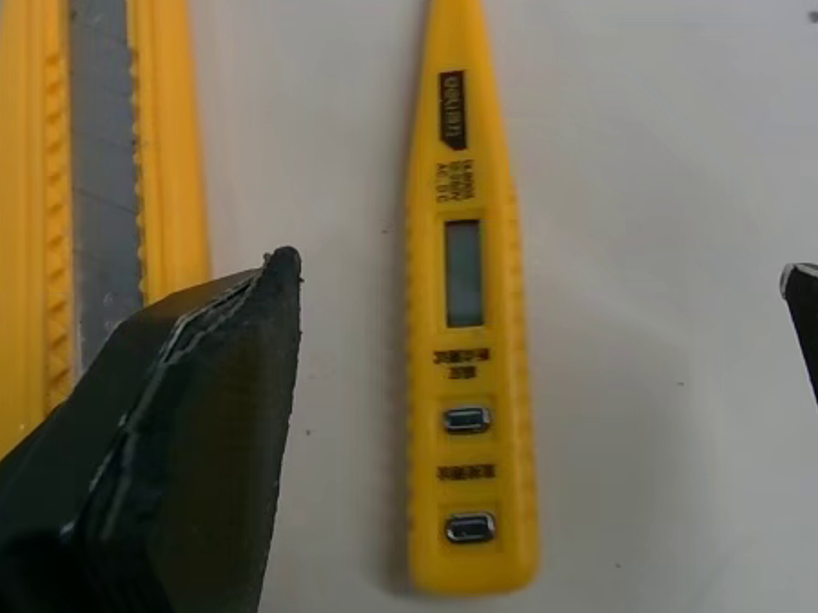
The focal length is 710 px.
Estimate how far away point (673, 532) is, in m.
0.108
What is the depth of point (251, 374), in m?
0.078
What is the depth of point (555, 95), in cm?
12.9
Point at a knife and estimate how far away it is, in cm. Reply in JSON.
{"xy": [93, 175], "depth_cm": 11.8}
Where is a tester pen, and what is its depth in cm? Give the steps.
Pixel: (461, 283)
Edges: (406, 238), (519, 238)
Size in the image = 519 - 406 = 113 px
Actual size ≈ 1.8 cm
Depth = focal length · actual size / size in the image = 710 · 1.8 / 113 = 11.3 cm
